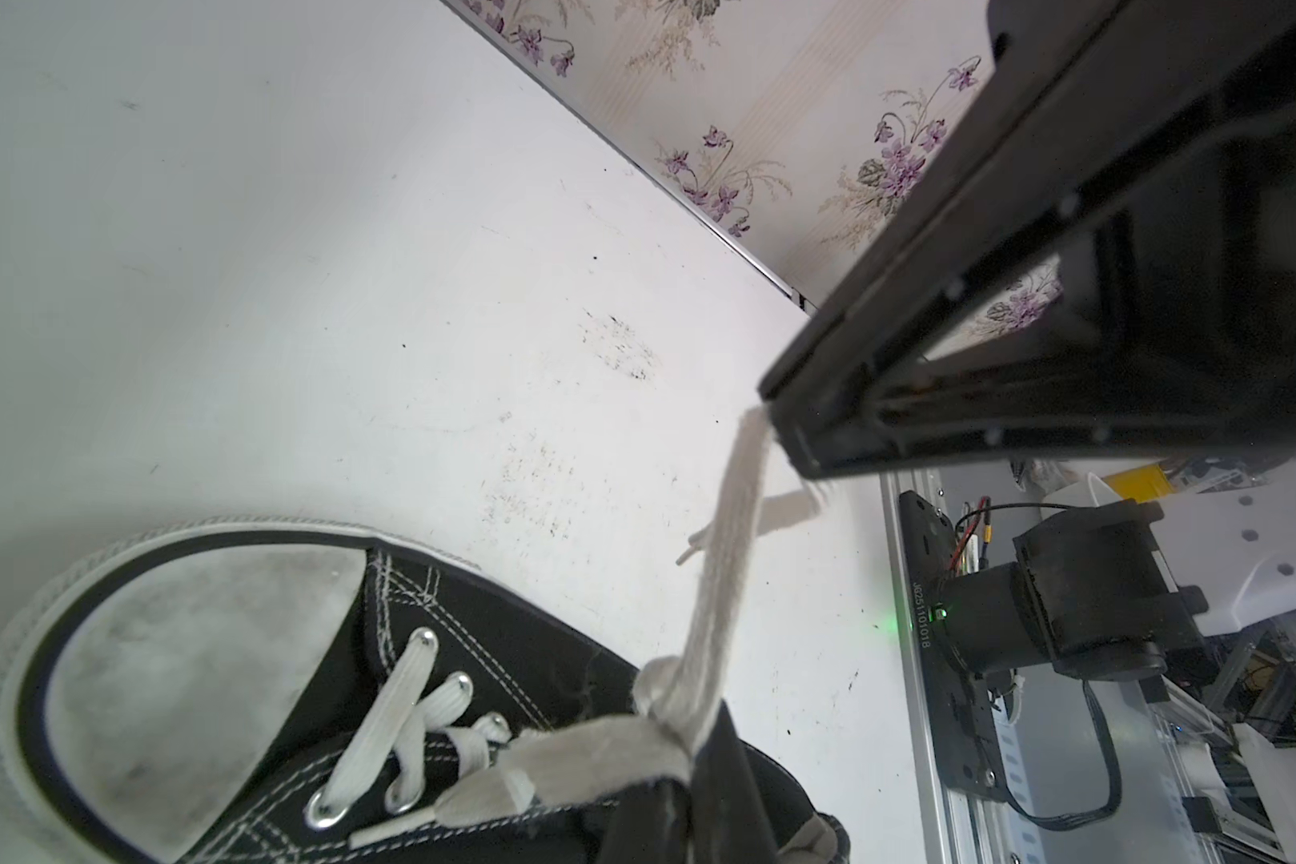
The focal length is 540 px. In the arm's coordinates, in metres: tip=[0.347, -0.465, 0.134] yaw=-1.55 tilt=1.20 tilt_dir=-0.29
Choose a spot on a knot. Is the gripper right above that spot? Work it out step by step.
Knot: pixel (669, 696)
Going straight down, the gripper lands at: (504, 761)
Error right in the image ≈ -0.009 m (measured in the arm's xy plane; from this camera angle, the point appears right of the landing spot)
Error up in the image ≈ 0.002 m
Image right, in the arm's axes = (cos(yaw), sin(yaw)) = (cos(-1.55), sin(-1.55)) = (0.021, -1.000)
Image up, in the arm's axes = (-sin(yaw), cos(yaw)) = (1.000, 0.021)
Move = error right * image right + error up * image up = -0.009 * (0.021, -1.000) + 0.002 * (1.000, 0.021) = (0.002, 0.009) m
New position = tip + move = (0.347, -0.465) + (0.002, 0.009) = (0.349, -0.456) m
Length of the move = sqrt(0.002^2 + 0.009^2) = 0.009 m
Lined up (within 0.02 m)? 0.009 < 0.02, so yes
